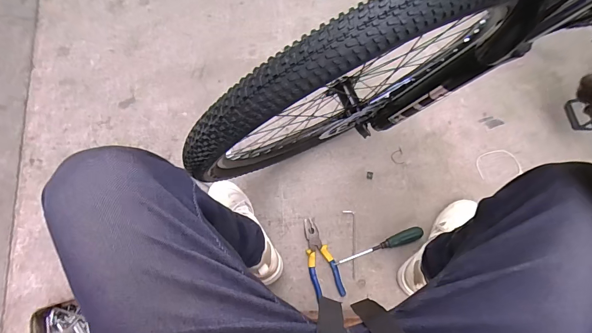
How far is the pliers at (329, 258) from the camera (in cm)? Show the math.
Edges: (304, 219), (344, 296)
Physical span across the line of sight ≈ 21.1 cm
Apparent span = √((344 - 304)² + (296 - 219)²) = 87 px
Focal length ≈ 340 px
Distance from the camera = focal length × physical span / apparent span = 340 × 21.1 / 87 = 82.5 cm
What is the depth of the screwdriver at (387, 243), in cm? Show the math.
Edges: (336, 264), (423, 229)
Physical span across the line of sight ≈ 22.9 cm
Apparent span = √((423 - 336)² + (264 - 229)²) = 94 px
Distance from the camera = focal length × physical span / apparent span = 340 × 22.9 / 94 = 82.8 cm
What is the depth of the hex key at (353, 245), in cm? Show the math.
Edges: (344, 210), (355, 280)
Physical span across the line of sight ≈ 17.8 cm
Apparent span = √((355 - 344)² + (280 - 210)²) = 71 px
Distance from the camera = focal length × physical span / apparent span = 340 × 17.8 / 71 = 85.2 cm
